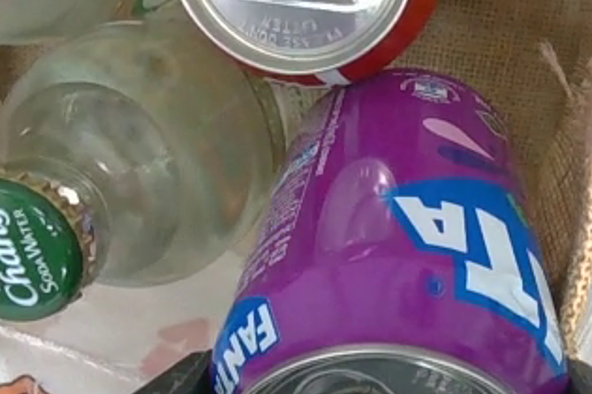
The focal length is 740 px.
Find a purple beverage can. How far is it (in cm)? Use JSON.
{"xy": [389, 374], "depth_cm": 11.1}
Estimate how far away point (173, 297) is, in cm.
20.7
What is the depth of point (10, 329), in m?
0.187
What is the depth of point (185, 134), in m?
0.164
